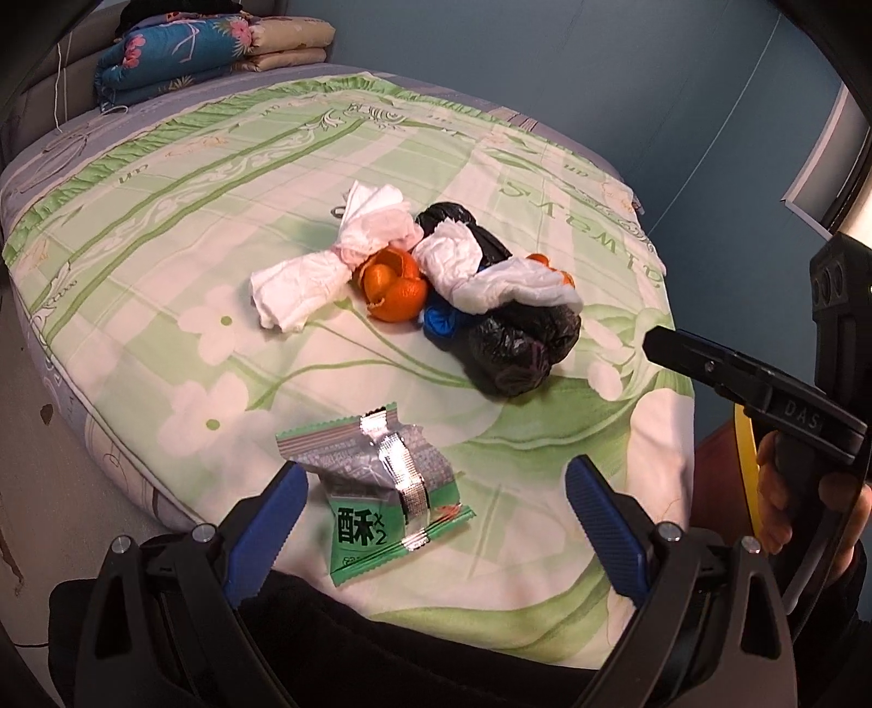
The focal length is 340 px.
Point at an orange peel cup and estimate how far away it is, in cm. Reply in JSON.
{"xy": [388, 279], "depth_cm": 23.8}
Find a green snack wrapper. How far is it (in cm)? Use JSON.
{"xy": [392, 490], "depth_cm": 12.5}
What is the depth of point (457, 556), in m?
0.161
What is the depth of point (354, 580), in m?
0.136
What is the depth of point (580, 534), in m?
0.187
